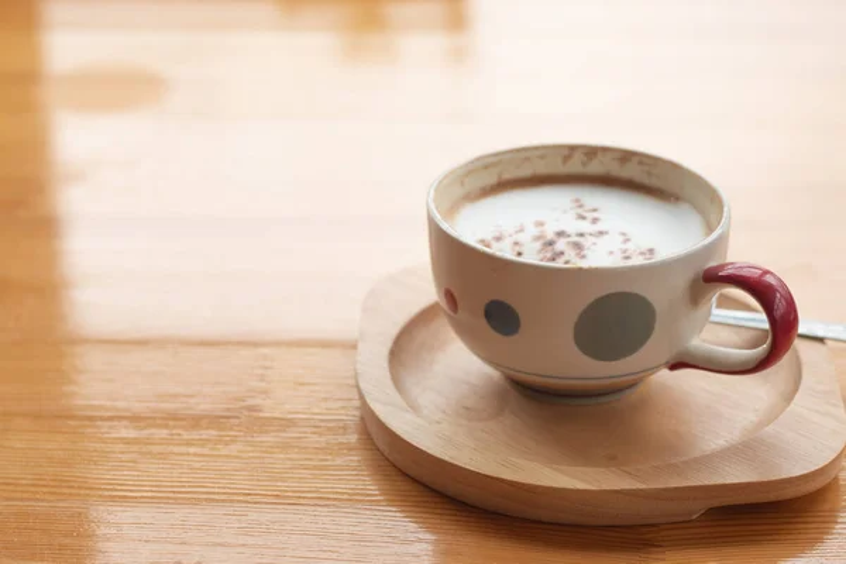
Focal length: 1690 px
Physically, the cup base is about 4.4 centimetres in length.
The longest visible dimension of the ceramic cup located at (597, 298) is 12.5 centimetres.
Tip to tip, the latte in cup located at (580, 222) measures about 9.4 centimetres.
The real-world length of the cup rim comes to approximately 10.3 centimetres.
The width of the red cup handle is 3.6 centimetres.
